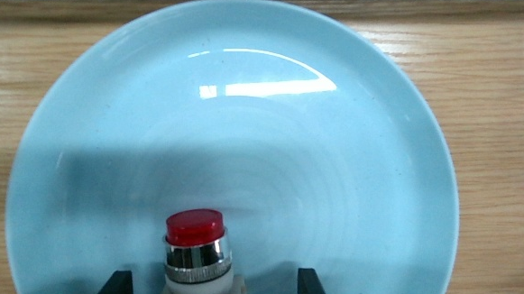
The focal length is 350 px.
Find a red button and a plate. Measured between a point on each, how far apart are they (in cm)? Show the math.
Red button: pixel (197, 278), depth ≈ 13.7 cm
Plate: pixel (326, 165), depth ≈ 16.2 cm
Gap in the image plane ≈ 7.1 cm
Depth gap = 16.2 - 13.7 = 2.5 cm
Distance = √(gap in the image plane² + depth gap²) = √(7.1² + 2.5²) = 7.5 cm
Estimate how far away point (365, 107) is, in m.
0.157
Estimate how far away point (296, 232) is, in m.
0.165
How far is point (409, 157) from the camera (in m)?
0.159
